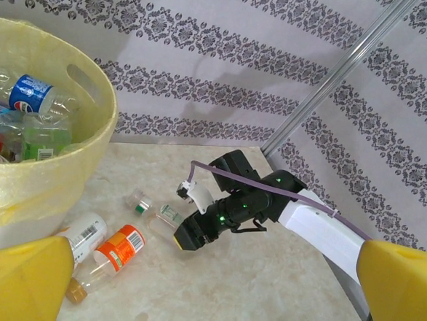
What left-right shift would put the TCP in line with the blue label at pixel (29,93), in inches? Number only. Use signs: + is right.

-10.7

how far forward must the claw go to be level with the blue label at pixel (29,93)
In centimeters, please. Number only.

33.8

